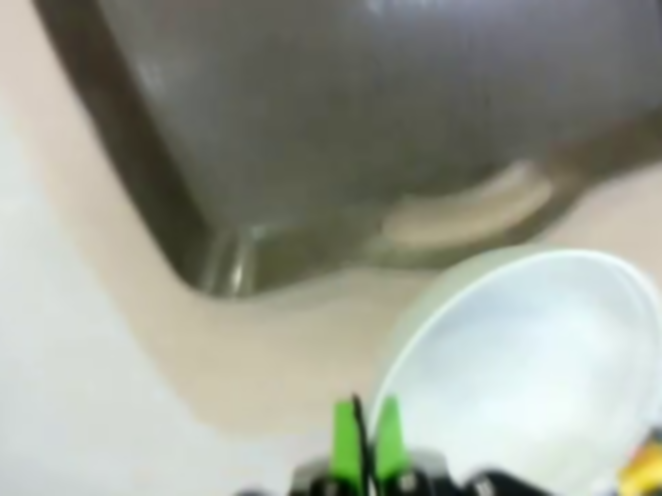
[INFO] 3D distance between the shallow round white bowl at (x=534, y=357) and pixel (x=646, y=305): 4.3cm.
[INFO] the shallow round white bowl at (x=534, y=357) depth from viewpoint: 15.7cm.
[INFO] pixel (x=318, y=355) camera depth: 29.0cm.
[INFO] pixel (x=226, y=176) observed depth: 22.4cm.
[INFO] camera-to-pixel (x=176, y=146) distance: 21.6cm.
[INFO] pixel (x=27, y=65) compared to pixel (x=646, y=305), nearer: Pixel (x=646, y=305).
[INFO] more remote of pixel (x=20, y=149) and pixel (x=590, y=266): Pixel (x=20, y=149).
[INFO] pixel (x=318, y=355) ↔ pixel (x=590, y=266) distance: 18.4cm.
